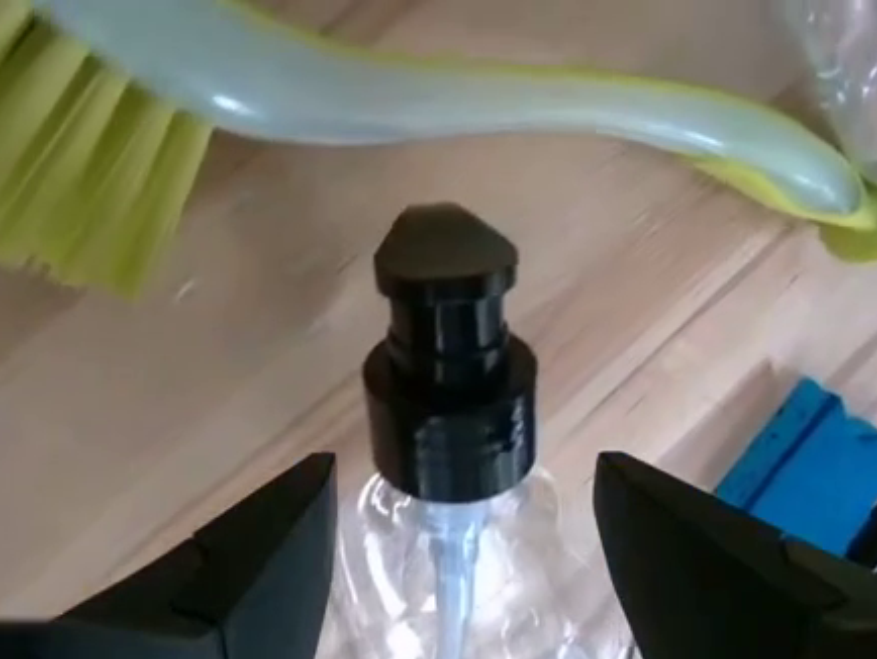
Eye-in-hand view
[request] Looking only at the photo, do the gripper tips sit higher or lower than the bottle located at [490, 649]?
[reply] higher
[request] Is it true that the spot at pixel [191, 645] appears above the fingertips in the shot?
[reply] no
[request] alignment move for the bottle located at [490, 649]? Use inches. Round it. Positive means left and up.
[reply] (-1, -5)
